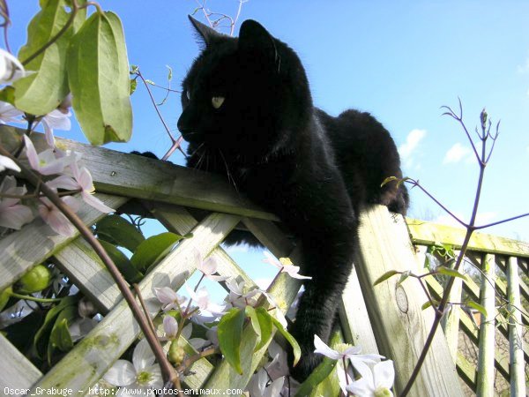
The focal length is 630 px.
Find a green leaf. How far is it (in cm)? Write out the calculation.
Location: (100, 79)
Endpoints: (95, 12), (104, 143)
Span in the image = sqrt((104 - 95)^2 + (143 - 12)^2) = 131 px
True span: about 8.5 cm
Depth = focal length * true span / span in the image = 630 * 8.5 / 131 = 40.9 cm
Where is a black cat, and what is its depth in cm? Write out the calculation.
Location: (289, 160)
Endpoints: (194, 19), (347, 276)
Span in the image = sqrt((347 - 194)^2 + (276 - 19)^2) = 299 px
True span: about 33.7 cm
Depth = focal length * true span / span in the image = 630 * 33.7 / 299 = 71.0 cm
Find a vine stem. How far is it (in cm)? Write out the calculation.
Location: (161, 119)
Endpoints: (137, 69), (184, 155)
Span in the image = sqrt((184 - 137)^2 + (155 - 69)^2) = 98 px
True span: about 11.5 cm
Depth = focal length * true span / span in the image = 630 * 11.5 / 98 = 73.9 cm
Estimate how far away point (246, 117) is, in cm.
70.1
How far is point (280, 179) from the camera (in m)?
0.702
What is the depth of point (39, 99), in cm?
39.2
